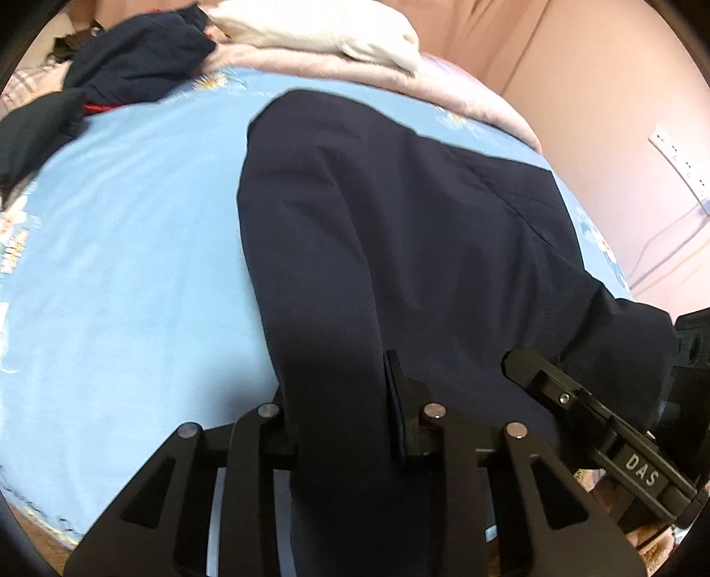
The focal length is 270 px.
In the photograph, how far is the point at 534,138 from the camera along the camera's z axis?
25.92 inches

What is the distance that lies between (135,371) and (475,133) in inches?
28.79

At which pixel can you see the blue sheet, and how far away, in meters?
(132,266), 0.158 meters

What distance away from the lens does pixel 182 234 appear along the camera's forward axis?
7.36 inches

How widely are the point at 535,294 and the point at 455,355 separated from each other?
0.322ft

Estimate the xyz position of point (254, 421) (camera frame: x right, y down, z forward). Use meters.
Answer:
(-0.031, 0.040, 0.072)

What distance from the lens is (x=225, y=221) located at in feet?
0.68

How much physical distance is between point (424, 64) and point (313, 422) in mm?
1051

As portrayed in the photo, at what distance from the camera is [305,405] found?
0.09 meters

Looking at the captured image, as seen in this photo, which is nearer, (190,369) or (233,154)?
(190,369)

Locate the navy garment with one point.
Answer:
(399, 231)

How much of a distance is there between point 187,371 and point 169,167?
23.3cm

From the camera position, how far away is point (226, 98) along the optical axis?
1.161ft

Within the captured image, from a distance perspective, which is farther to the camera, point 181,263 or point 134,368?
point 181,263

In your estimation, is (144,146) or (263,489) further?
(144,146)

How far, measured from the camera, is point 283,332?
99 mm

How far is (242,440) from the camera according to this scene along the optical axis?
62 millimetres

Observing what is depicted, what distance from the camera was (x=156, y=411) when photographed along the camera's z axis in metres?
0.12

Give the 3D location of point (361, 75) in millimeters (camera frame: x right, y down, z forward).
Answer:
(13, -518, 506)
